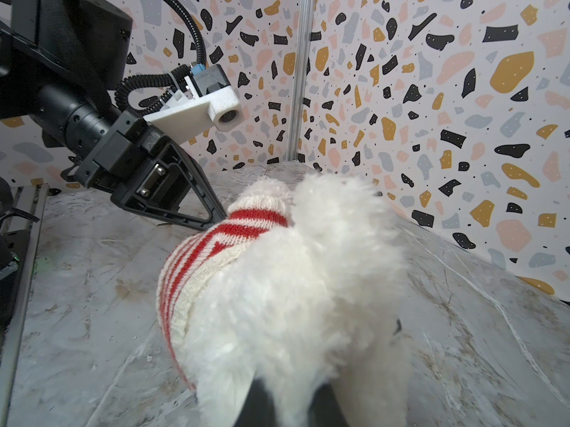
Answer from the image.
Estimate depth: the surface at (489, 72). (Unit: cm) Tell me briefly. Close to 46.1 cm.
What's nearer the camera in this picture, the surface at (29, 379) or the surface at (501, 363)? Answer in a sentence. The surface at (29, 379) is the nearer one.
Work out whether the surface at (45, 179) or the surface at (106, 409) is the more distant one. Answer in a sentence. The surface at (45, 179) is the more distant one.
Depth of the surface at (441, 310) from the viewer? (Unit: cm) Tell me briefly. Approximately 37.0 cm.
